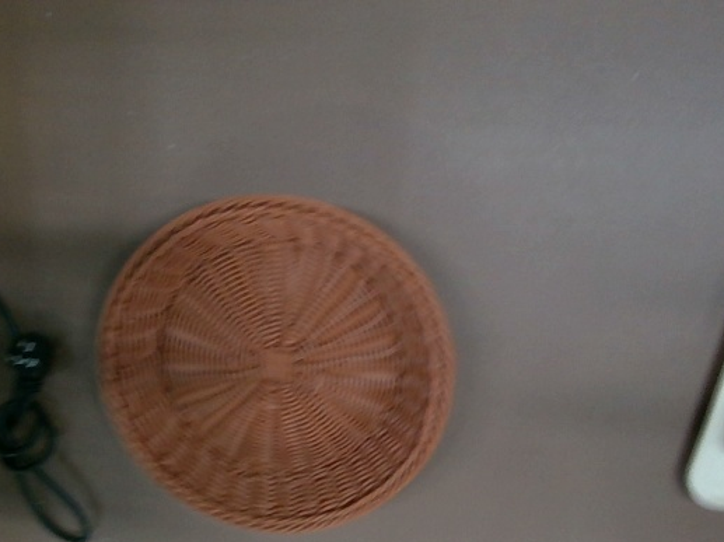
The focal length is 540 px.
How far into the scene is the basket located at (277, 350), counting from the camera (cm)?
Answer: 48.1cm.
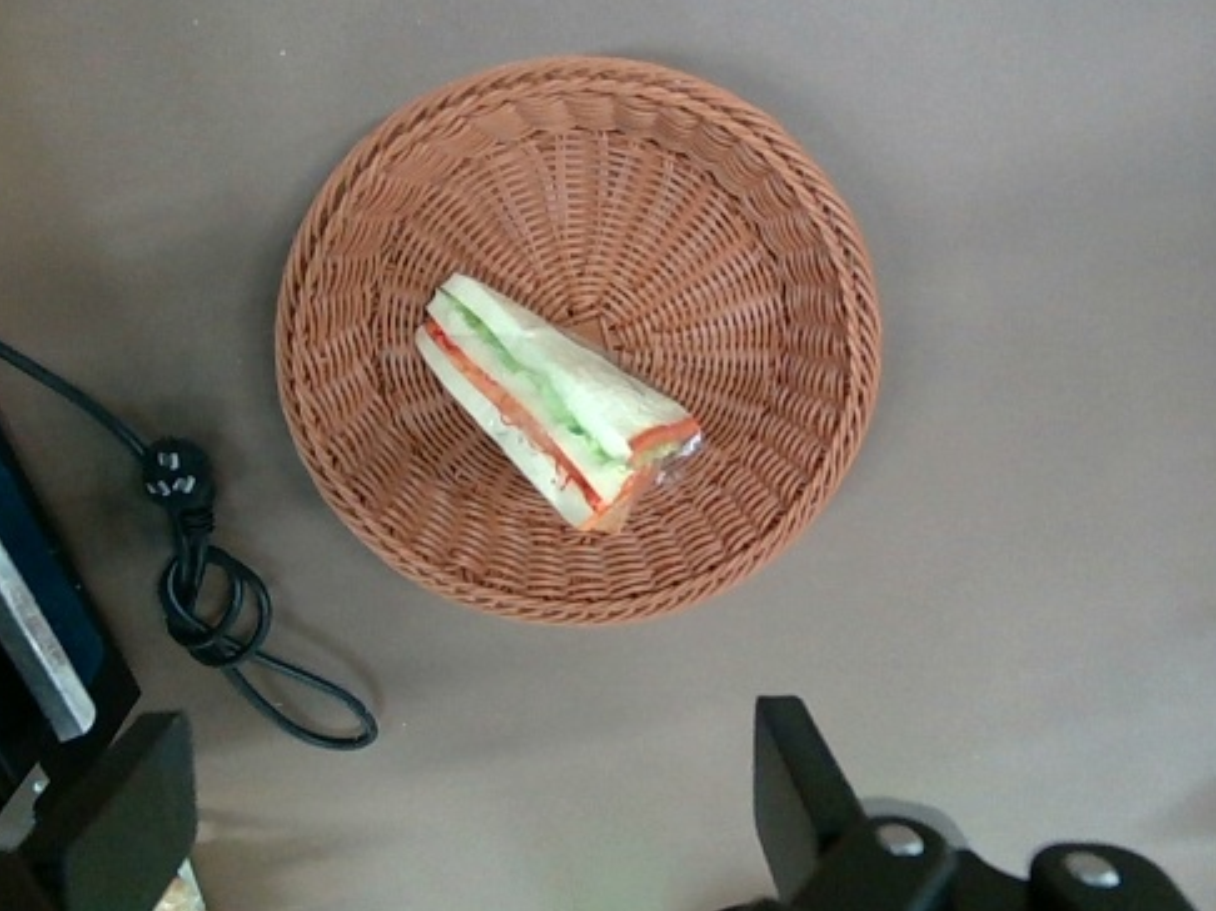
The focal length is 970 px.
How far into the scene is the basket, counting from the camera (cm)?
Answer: 48.5cm.
